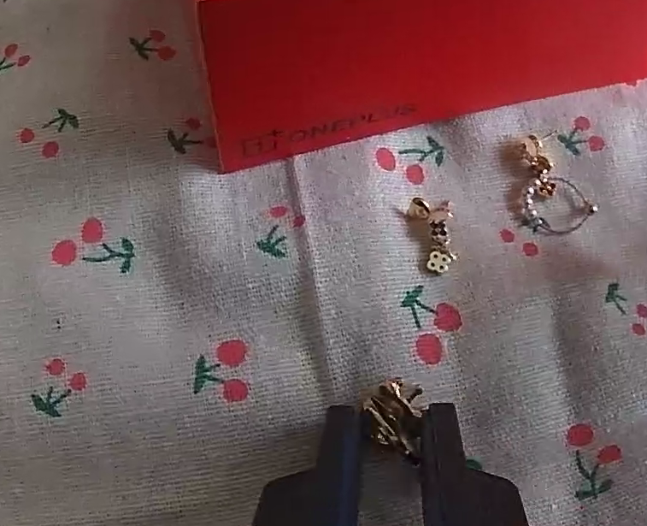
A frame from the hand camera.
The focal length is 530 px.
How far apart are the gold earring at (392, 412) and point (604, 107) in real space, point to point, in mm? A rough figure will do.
~101mm.
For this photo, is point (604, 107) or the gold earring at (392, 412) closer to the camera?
The gold earring at (392, 412).
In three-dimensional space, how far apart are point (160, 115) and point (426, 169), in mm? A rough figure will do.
~66mm.
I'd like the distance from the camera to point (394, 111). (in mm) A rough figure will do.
~142mm.
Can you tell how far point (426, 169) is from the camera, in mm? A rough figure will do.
~149mm.
